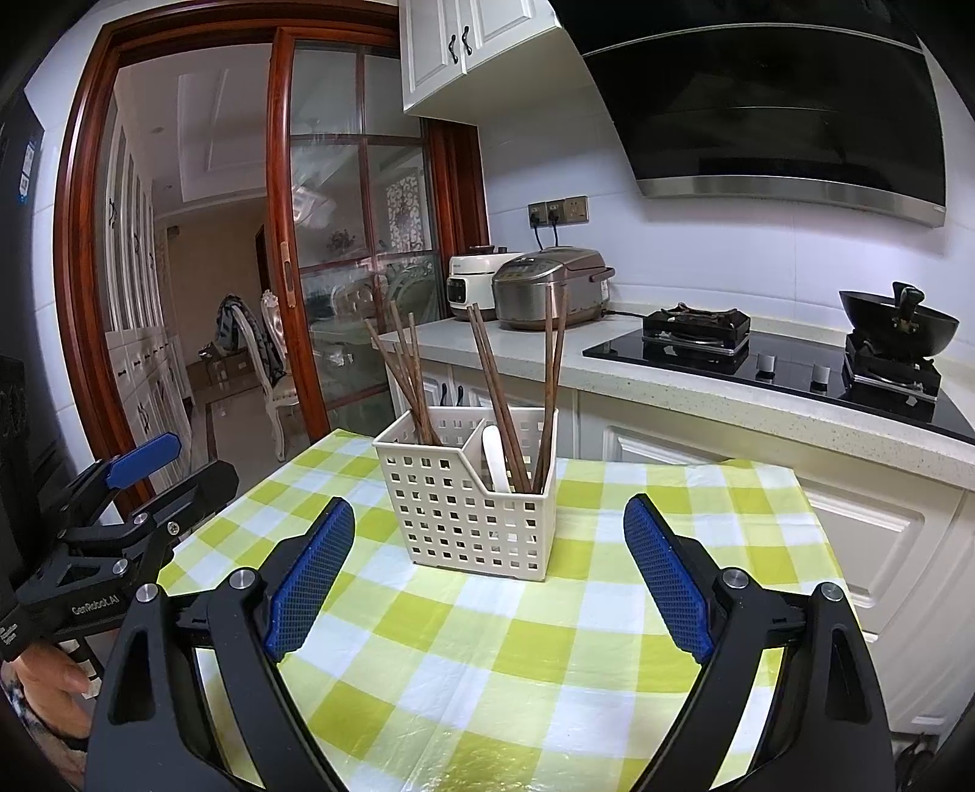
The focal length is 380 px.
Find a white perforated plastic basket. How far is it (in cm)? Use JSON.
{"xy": [455, 523], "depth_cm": 32.4}
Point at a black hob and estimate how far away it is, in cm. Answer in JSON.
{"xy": [797, 356], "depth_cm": 57.1}
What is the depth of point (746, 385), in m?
0.483
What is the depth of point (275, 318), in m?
2.861
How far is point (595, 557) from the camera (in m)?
0.351
